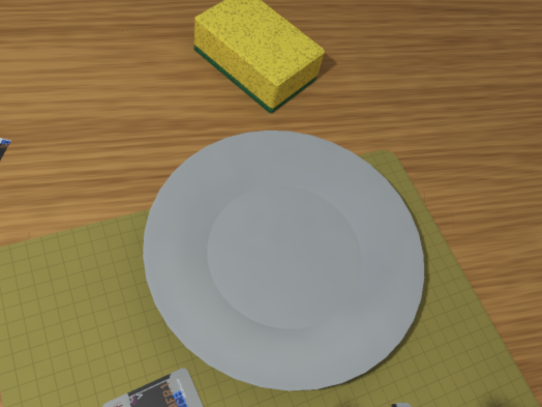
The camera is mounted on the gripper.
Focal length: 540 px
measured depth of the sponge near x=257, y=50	44.3 cm.
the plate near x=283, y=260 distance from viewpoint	38.7 cm.
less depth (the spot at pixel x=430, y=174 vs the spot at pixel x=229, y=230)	The spot at pixel x=229, y=230.
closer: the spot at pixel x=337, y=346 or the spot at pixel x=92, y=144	The spot at pixel x=337, y=346.
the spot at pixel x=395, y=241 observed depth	39.7 cm.
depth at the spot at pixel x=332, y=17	53.3 cm.
